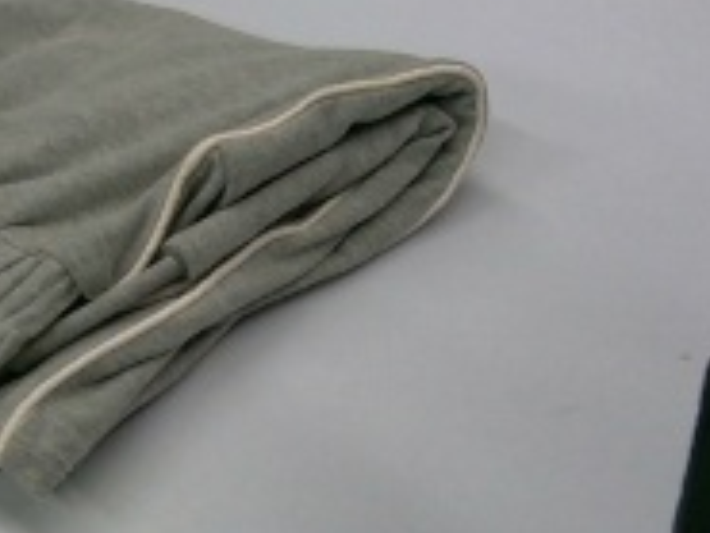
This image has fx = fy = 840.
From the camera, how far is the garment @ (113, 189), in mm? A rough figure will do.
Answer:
Approximately 249 millimetres
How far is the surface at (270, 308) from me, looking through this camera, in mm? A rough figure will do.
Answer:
Approximately 252 millimetres
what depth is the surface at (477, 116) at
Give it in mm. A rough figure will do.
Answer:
Approximately 265 millimetres
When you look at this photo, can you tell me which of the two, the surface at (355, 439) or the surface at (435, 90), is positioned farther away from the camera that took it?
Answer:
The surface at (435, 90)
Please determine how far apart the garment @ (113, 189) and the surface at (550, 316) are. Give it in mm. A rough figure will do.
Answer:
Approximately 132 millimetres
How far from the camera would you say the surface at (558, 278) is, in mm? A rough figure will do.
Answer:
Approximately 256 millimetres
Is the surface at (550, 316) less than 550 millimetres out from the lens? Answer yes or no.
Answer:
Yes
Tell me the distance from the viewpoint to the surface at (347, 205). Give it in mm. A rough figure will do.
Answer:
Approximately 252 millimetres
